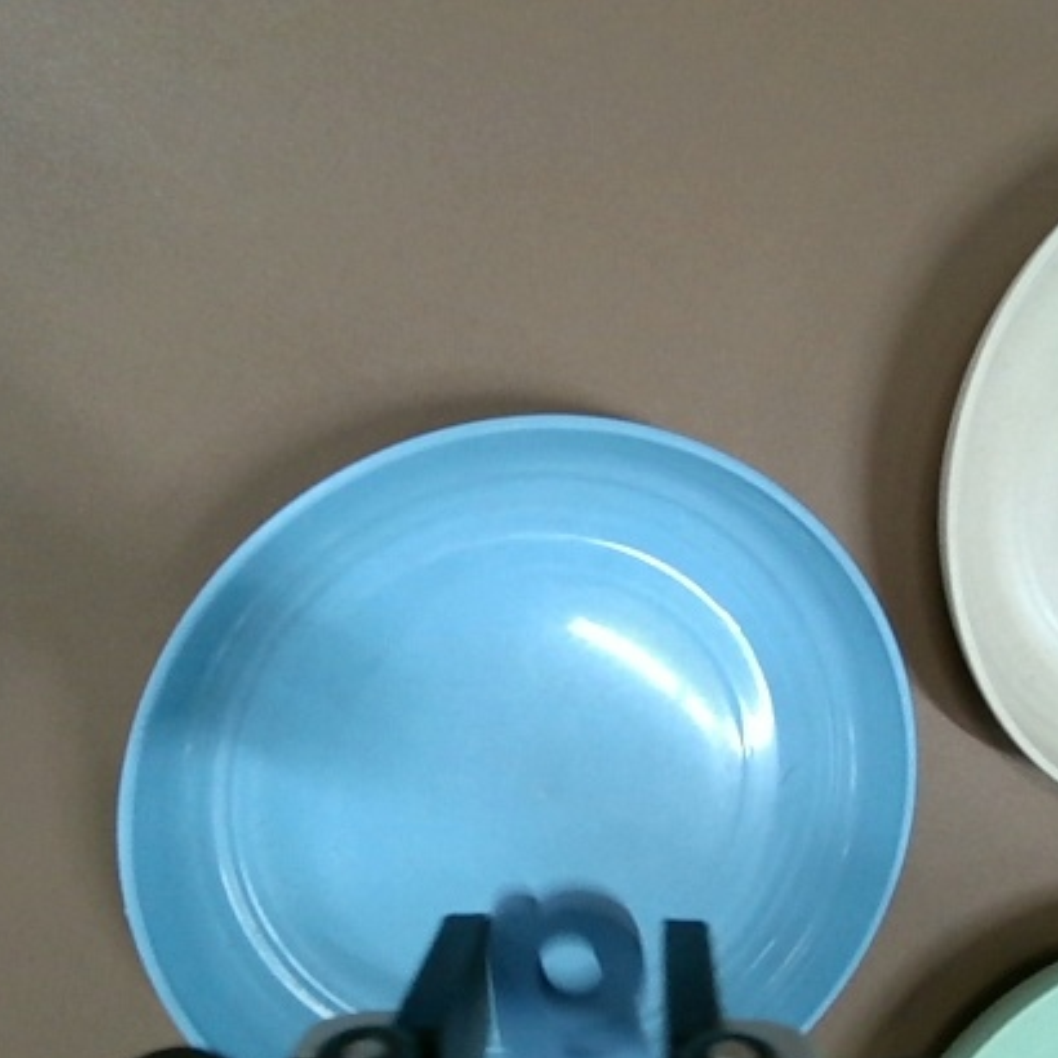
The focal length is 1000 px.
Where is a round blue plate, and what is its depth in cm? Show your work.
Pixel: (545, 654)
Opposite edges: (178, 625), (868, 940)
Apparent span = sqrt((868 - 178)^2 + (940 - 625)^2) = 759 px
Actual span: about 19.6 cm
Depth = focal length * actual span / apparent span = 1000 * 19.6 / 759 = 25.8 cm
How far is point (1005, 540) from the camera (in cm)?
28.6
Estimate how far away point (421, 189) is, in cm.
23.1
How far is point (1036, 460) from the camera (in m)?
0.29
